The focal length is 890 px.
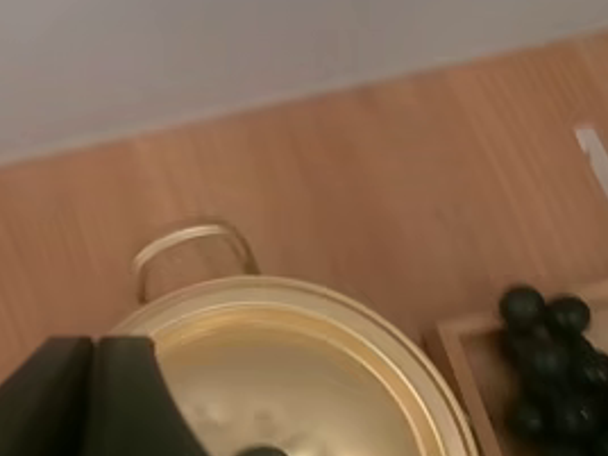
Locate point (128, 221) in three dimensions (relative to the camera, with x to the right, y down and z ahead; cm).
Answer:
(-9.4, -0.4, 46.6)

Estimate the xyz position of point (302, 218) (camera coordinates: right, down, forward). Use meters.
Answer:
(-0.002, -0.005, 0.478)

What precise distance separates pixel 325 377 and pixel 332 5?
0.183m

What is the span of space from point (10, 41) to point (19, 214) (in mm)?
115

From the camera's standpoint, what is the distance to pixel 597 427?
1.322ft

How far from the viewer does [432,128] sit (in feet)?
1.667

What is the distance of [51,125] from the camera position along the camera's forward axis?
0.454 m

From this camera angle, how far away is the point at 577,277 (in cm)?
48.0

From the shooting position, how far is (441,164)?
49.9 cm

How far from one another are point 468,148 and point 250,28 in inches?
5.86

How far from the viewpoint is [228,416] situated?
358 mm

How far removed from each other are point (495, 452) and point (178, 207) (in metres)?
0.197

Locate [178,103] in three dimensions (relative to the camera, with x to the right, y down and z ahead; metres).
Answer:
(-0.069, -0.068, 0.474)

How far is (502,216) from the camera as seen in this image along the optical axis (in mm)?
490

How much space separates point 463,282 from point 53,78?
0.234m

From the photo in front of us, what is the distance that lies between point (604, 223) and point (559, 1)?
0.410ft

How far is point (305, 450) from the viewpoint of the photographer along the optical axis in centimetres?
35.6

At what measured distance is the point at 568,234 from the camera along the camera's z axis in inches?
19.30
